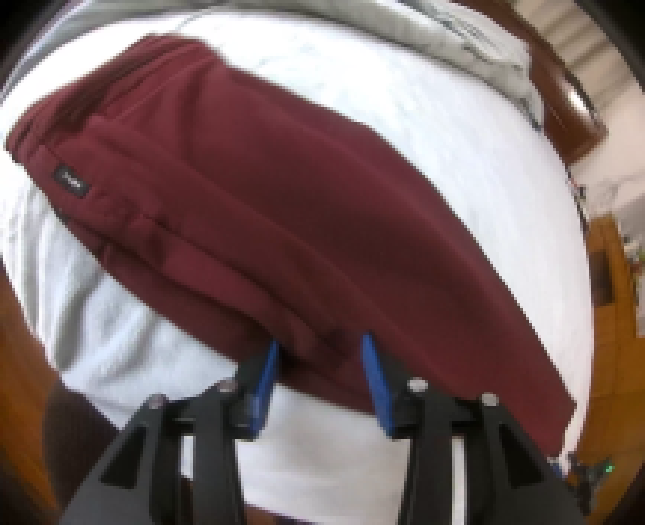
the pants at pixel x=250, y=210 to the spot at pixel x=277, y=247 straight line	2.6 cm
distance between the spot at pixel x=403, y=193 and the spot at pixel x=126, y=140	20.3 cm
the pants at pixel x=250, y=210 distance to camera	12.6 cm
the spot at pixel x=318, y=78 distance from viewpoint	21.7 cm
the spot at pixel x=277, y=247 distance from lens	12.4 cm
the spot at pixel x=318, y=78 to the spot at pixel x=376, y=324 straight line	26.6 cm
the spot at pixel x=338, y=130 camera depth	17.4 cm
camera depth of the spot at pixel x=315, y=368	12.7 cm
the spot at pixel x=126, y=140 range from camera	11.2 cm
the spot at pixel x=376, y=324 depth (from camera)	13.4 cm
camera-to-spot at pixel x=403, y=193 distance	16.8 cm
